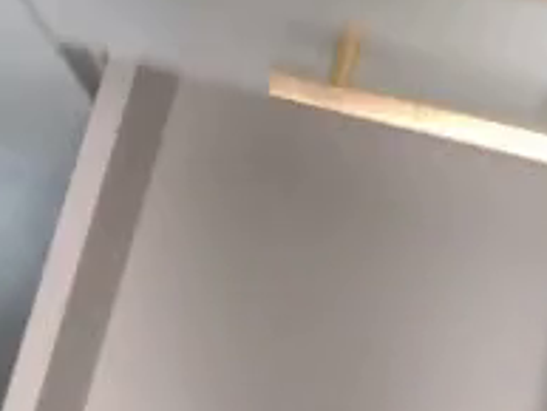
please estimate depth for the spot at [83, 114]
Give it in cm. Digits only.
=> 68.2
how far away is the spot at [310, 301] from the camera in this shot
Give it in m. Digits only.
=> 0.661
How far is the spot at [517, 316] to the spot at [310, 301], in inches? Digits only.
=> 5.7
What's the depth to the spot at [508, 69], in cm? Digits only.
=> 41.0
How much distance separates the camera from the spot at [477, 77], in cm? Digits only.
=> 42.8
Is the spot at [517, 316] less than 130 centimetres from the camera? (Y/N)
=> Y
